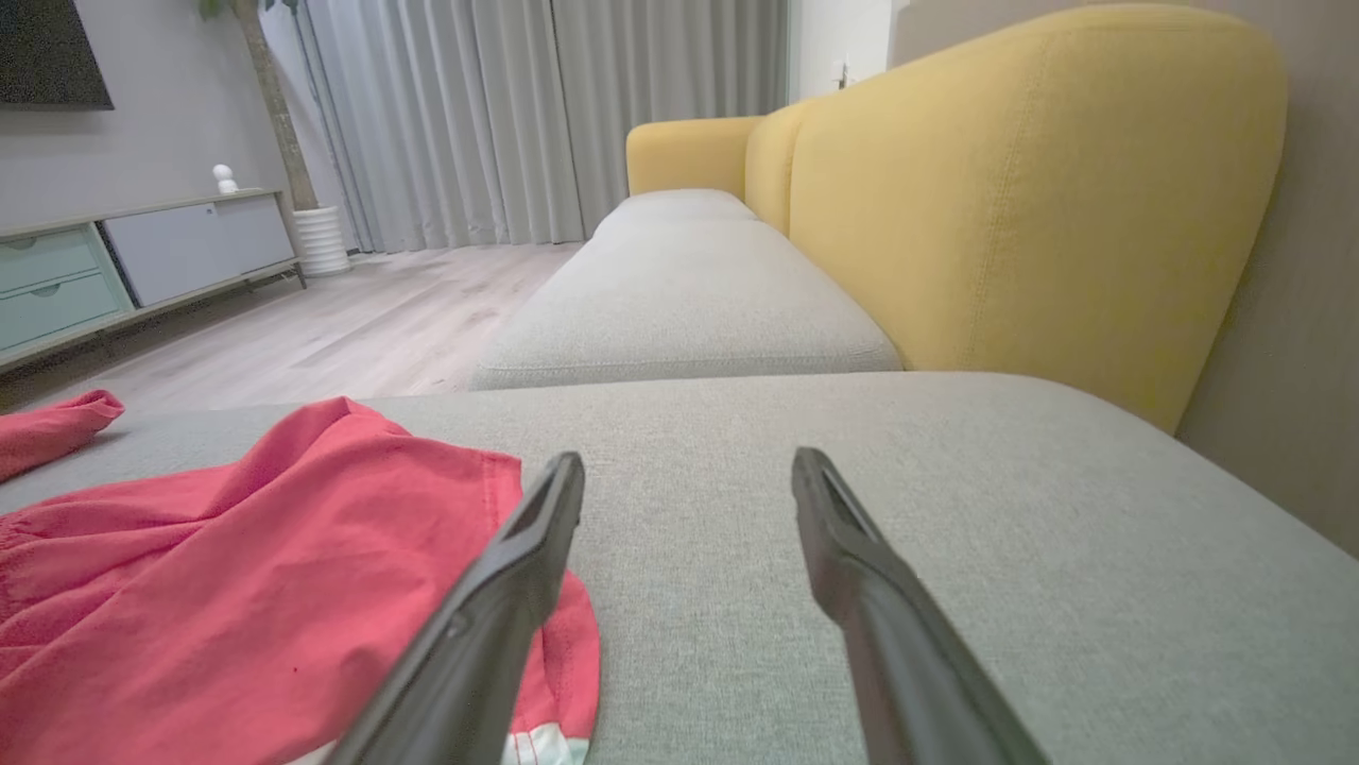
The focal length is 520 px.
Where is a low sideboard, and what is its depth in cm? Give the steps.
Position in the image: (127, 255)
Edge pixels: (121, 212), (150, 315)
Span in pixels = sqrt((150 - 121)^2 + (315 - 212)^2) = 107 px
True span: about 37.2 cm
Depth = focal length * true span / span in pixels = 520 * 37.2 / 107 = 180.8 cm
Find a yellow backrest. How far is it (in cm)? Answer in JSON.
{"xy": [1019, 190], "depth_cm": 50.3}
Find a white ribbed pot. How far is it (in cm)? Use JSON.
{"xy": [320, 240], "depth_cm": 290.9}
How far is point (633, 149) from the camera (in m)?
2.655
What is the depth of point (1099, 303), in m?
0.532
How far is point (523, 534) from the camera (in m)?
0.087
